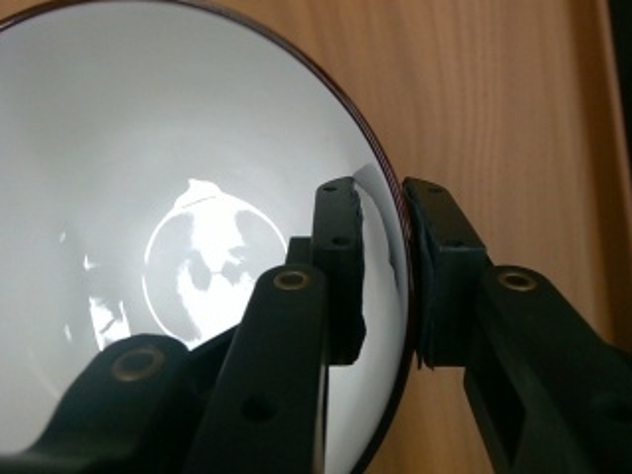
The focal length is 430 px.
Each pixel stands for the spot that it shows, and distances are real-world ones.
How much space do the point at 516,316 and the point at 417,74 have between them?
4.09 inches

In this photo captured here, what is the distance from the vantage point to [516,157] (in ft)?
0.455

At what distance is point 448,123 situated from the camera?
141mm

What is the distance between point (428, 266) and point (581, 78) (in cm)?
10.3

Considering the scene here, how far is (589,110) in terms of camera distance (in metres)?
0.135

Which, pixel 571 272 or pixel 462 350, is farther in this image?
pixel 571 272

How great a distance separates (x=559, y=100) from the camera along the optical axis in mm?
137

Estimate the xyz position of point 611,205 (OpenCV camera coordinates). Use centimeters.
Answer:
(9.5, -1.0, 13.1)

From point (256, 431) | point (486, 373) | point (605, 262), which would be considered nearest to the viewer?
point (256, 431)

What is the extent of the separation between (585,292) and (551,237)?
0.021 metres

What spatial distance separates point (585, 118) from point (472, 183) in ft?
0.143

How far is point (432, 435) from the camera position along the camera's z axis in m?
0.139

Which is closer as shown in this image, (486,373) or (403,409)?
(486,373)

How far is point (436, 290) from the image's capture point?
8.0cm

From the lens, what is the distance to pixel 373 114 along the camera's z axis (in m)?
0.145

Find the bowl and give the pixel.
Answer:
(78, 197)

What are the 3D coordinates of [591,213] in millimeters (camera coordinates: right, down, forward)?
(91, -8, 135)

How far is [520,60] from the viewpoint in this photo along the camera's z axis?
139 millimetres
